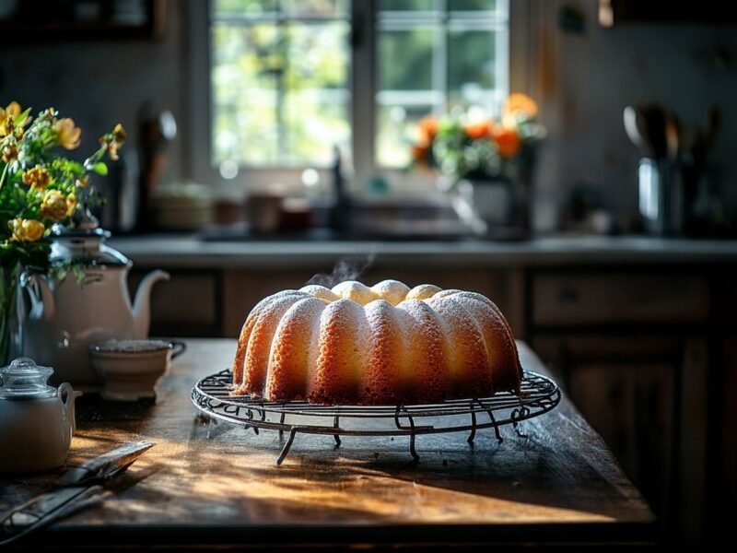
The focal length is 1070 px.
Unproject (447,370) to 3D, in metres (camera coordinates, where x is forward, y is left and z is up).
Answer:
(1.25, -0.09, -0.11)

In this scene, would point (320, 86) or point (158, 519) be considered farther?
point (320, 86)

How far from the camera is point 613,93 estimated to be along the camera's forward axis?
3.53 metres

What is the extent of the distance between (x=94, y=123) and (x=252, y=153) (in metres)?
0.53

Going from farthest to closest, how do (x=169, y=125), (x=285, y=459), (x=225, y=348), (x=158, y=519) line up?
(x=169, y=125)
(x=225, y=348)
(x=285, y=459)
(x=158, y=519)

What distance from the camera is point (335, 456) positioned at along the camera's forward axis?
4.00ft

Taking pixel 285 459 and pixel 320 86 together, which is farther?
pixel 320 86

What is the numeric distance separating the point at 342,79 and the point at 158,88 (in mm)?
604

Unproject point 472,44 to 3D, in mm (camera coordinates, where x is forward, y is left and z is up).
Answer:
(3537, -342, 765)

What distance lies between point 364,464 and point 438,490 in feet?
0.44

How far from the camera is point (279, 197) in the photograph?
3.24 meters

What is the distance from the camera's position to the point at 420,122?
354cm

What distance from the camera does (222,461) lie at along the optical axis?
1192 mm

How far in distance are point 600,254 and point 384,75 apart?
3.55 ft

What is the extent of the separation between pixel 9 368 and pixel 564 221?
2595 mm

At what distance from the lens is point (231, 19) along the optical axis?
3508 mm

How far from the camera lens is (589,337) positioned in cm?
288

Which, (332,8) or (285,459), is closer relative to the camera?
(285,459)

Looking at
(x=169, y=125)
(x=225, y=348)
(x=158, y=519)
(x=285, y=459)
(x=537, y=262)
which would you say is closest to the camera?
(x=158, y=519)

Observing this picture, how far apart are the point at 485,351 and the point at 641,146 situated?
2.27m

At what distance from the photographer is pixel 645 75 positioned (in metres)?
3.53

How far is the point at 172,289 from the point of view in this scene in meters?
2.86

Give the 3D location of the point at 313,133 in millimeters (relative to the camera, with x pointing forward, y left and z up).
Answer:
(3551, 182, 475)
